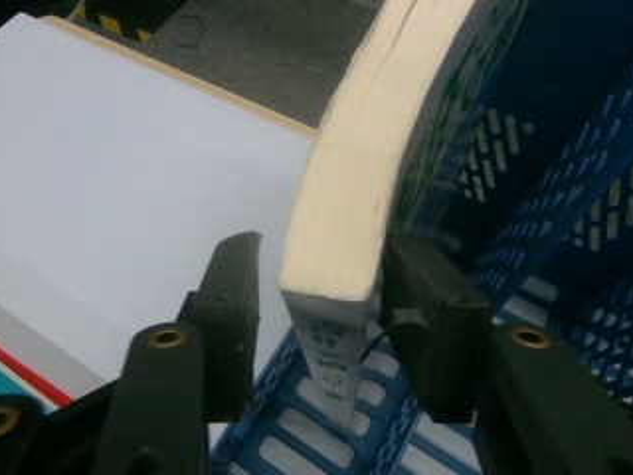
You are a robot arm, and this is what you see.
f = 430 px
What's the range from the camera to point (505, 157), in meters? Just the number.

0.289

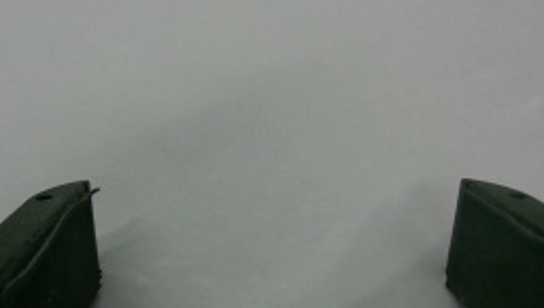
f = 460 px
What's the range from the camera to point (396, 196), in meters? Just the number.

0.116

